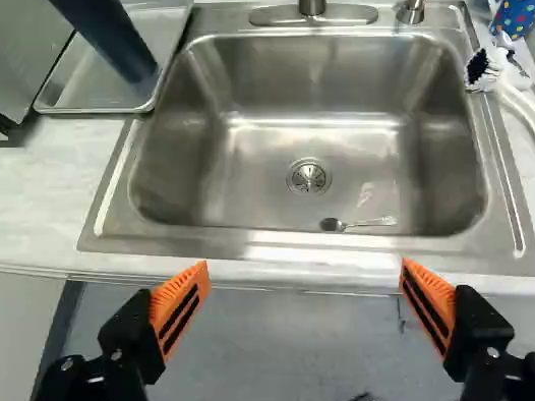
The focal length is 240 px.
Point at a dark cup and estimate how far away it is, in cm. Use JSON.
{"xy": [94, 17], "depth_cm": 34.0}
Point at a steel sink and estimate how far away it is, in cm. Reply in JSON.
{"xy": [307, 138], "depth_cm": 64.3}
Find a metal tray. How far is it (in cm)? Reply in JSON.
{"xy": [62, 91], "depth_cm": 45.5}
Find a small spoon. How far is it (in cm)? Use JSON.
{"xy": [359, 223], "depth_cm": 55.8}
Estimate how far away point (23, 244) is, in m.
0.354
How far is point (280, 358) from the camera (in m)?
1.055
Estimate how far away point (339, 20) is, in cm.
47.4
